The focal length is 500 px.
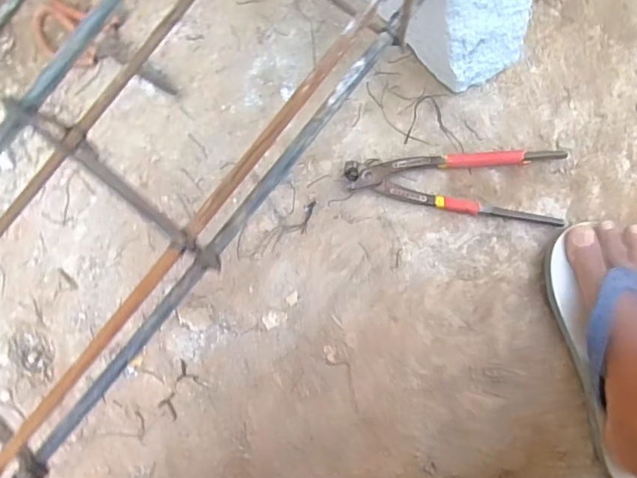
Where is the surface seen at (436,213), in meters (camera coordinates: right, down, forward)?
(0.121, -0.026, 0.507)

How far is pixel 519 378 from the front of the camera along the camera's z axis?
48.2 cm

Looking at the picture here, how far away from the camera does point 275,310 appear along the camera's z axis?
1.749ft

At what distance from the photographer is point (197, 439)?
54.0 cm

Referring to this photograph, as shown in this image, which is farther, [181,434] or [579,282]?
[181,434]

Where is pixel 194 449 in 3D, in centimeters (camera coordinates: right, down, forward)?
(-13.2, 22.6, 54.0)

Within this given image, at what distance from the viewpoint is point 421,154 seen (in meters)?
0.51

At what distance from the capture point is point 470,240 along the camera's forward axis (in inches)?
19.73

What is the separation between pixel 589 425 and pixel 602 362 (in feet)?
0.26

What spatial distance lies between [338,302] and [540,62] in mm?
325

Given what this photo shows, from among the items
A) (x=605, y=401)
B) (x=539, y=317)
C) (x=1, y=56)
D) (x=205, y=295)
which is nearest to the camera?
(x=605, y=401)

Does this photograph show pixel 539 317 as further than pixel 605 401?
Yes

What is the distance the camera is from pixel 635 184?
0.48m

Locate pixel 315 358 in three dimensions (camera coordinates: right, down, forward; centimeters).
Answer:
(-0.3, 12.6, 52.6)

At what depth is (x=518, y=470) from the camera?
0.47 metres

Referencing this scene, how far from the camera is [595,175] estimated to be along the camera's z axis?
48.6 cm

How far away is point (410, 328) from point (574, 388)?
0.539ft

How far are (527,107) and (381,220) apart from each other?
0.19 meters

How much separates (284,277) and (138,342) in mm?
227

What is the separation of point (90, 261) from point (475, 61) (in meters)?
0.46

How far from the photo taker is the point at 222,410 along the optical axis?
1.770ft

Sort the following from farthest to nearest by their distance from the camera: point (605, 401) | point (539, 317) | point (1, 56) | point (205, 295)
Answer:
point (1, 56), point (205, 295), point (539, 317), point (605, 401)

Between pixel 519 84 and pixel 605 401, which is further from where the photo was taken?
pixel 519 84
